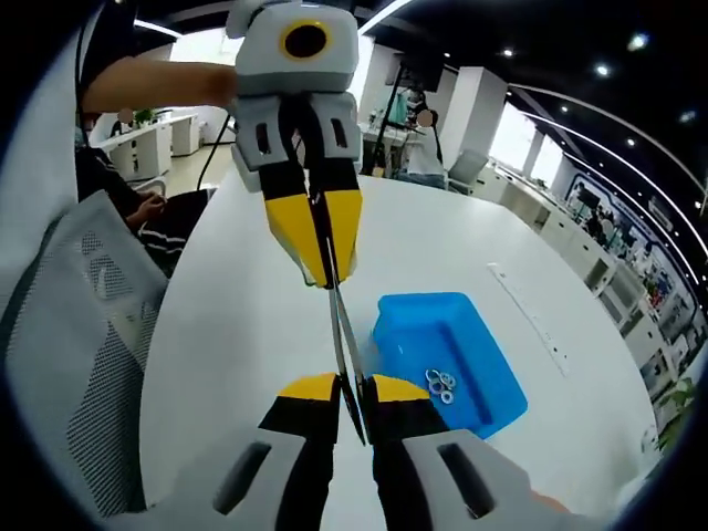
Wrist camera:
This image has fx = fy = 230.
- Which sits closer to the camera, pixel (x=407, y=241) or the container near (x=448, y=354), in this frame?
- The container near (x=448, y=354) sits closer.
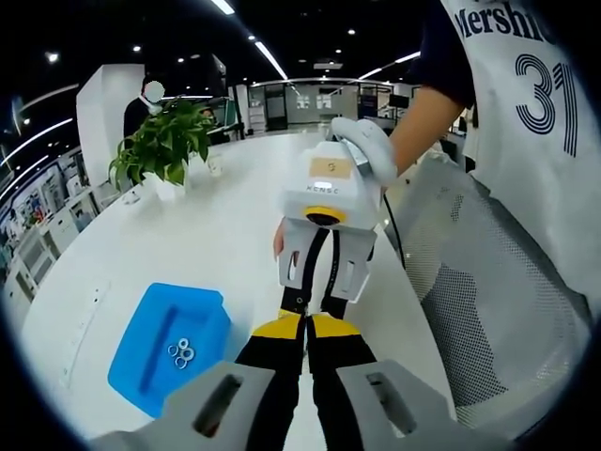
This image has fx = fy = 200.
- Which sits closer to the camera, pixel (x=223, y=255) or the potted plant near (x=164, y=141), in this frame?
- Pixel (x=223, y=255) sits closer.
